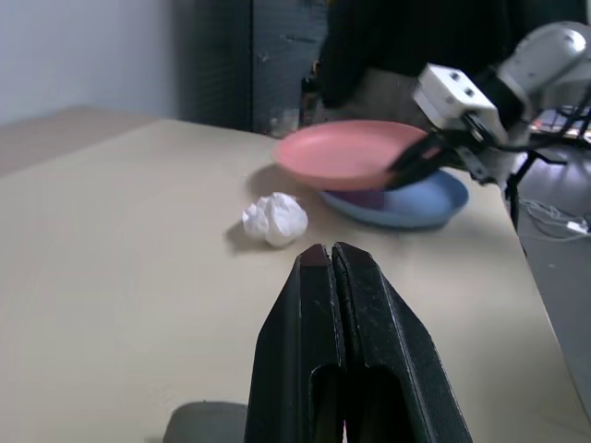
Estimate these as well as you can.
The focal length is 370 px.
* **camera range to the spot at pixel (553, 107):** 0.329 m
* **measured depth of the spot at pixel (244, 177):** 0.469 m
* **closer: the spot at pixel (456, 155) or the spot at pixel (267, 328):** the spot at pixel (267, 328)
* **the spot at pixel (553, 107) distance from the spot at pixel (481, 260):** 0.154 m
